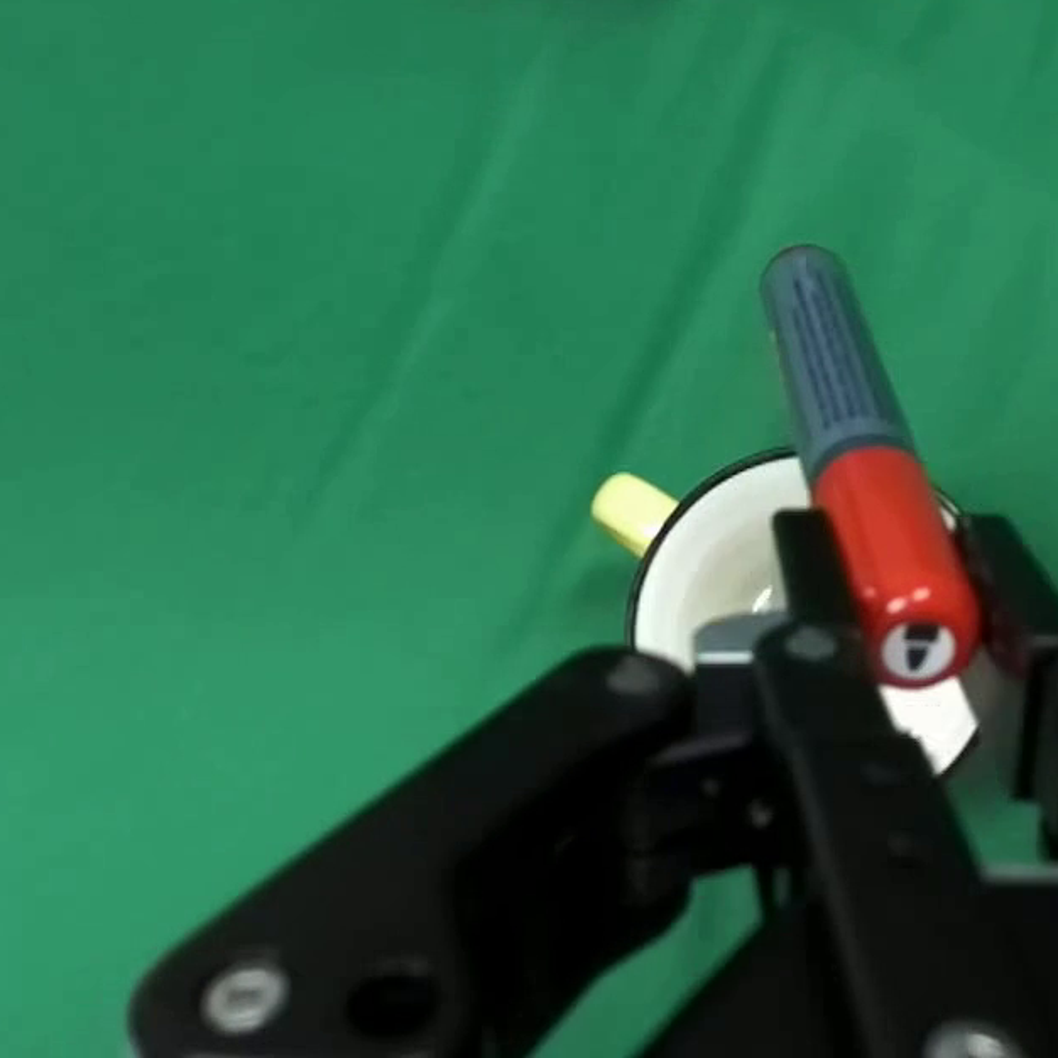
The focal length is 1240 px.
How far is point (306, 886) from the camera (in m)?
0.092
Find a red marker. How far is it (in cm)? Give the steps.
Position in the image: (869, 480)
Edges: (810, 484), (911, 448)
Size in pixels = √((911 − 810)² + (484 − 448)²) = 107 px
Actual size ≈ 1.5 cm
Distance = focal length × actual size ÷ size in pixels = 1240 × 1.5 ÷ 107 = 17.4 cm
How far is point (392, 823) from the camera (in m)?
0.100
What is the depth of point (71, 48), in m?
0.524
